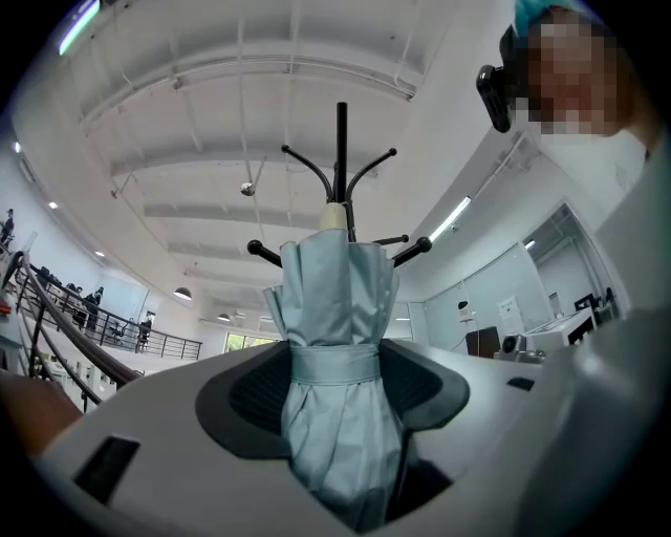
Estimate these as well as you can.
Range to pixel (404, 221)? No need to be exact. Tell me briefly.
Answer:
Looks like 1.4 meters.
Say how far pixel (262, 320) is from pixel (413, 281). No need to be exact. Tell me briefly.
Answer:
Roughly 5.3 meters.
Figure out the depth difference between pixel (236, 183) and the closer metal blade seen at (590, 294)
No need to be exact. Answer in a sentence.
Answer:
I can't tell, because I don't see any metal blade.
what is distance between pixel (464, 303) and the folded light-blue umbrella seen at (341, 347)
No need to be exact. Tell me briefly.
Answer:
0.9 meters
